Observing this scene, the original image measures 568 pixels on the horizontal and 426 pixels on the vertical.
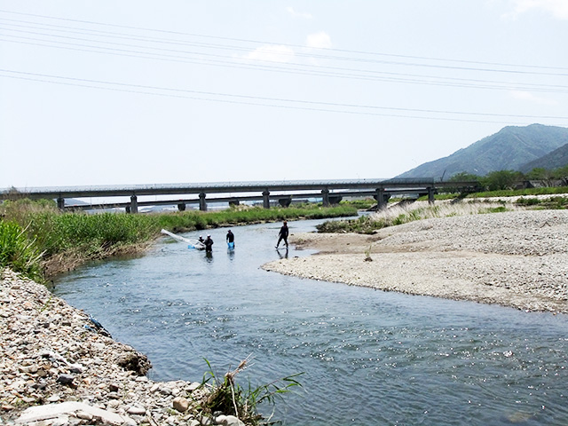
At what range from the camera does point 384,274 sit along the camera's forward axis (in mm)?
21625

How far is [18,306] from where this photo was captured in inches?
452

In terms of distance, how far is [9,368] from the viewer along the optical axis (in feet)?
24.8

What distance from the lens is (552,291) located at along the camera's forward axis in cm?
1609

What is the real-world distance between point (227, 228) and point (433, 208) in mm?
35857

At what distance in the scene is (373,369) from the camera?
10.6m

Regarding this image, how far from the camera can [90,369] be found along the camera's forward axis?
339 inches

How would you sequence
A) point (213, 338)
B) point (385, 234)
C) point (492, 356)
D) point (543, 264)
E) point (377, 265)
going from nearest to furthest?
point (492, 356), point (213, 338), point (543, 264), point (377, 265), point (385, 234)

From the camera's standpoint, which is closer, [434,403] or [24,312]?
[434,403]

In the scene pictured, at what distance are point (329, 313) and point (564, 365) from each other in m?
7.06

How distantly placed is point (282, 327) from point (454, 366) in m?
5.39

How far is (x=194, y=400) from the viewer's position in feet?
24.7

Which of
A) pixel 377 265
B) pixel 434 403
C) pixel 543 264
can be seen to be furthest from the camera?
pixel 377 265

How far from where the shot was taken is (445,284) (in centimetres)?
1877

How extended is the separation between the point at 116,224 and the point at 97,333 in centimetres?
2904

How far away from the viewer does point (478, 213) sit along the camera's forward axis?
135 feet

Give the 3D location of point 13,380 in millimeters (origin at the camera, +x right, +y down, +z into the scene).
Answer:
(-4114, 2547, 7145)

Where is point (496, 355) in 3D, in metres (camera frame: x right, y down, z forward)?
(5.01, 3.36, 11.05)

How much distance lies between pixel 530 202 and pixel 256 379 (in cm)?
5197

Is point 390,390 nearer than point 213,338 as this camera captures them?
Yes

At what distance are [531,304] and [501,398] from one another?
24.1 feet

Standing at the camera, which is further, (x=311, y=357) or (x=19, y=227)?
(x=19, y=227)

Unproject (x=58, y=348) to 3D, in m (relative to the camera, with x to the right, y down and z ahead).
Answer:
(-4.41, 2.64, 9.16)
